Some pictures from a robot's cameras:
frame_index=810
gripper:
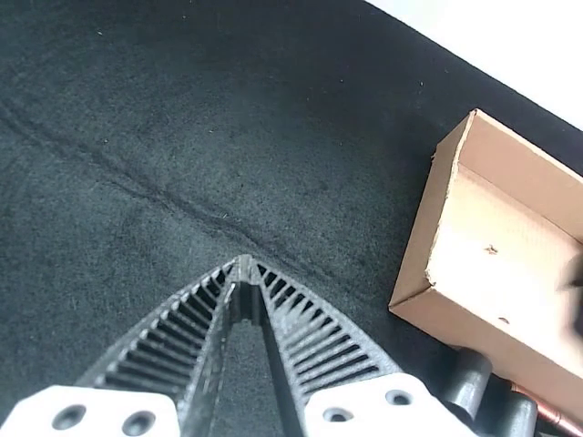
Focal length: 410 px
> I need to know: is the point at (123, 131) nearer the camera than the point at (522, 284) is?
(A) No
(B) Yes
(B)
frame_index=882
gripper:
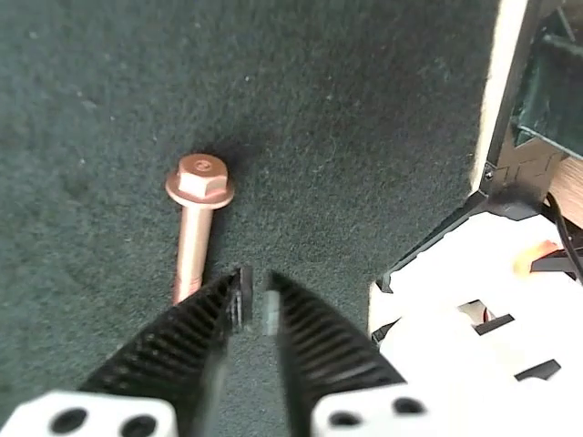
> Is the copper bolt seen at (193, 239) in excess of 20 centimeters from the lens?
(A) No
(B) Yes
(A)
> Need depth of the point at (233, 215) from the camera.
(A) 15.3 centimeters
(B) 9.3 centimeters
(A)
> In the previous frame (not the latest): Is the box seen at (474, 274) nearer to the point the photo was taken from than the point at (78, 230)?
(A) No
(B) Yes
(A)
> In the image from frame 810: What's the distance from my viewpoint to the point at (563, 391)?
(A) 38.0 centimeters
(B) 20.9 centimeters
(B)
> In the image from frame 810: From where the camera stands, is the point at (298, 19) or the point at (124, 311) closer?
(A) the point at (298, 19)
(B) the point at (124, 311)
(B)
